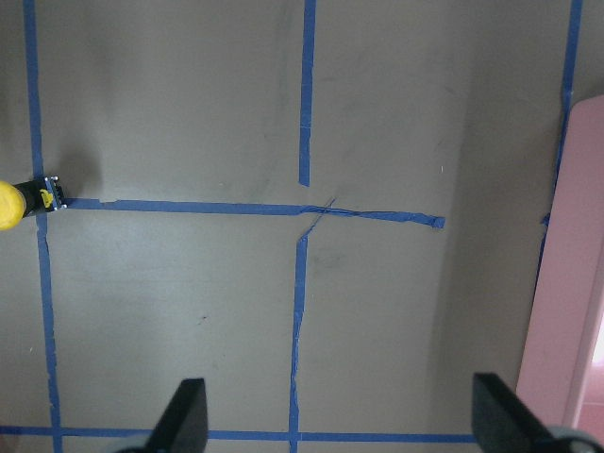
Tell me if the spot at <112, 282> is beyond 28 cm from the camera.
yes

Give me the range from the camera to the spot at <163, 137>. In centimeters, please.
I'd say 39.6 cm.

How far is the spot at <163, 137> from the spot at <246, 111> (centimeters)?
Roughly 7.9 cm in a straight line.

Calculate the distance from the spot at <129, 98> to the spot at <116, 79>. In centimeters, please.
It's about 1.9 cm.

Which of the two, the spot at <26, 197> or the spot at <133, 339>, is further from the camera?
The spot at <133, 339>.

